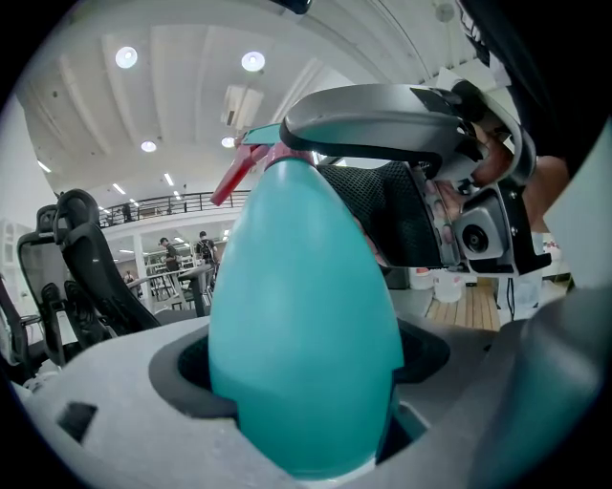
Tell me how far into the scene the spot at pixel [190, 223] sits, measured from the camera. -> 4.40 metres
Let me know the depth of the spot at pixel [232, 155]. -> 5.24 metres
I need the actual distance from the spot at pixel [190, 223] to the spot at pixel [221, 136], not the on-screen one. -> 3.53 metres
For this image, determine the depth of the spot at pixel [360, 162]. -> 2.36 metres
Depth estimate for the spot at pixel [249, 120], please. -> 3.68 metres
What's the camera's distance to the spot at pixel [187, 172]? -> 4.40 metres
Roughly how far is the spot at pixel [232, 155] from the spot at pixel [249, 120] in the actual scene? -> 2.03 metres
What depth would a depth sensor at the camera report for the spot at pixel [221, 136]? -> 4.25 metres
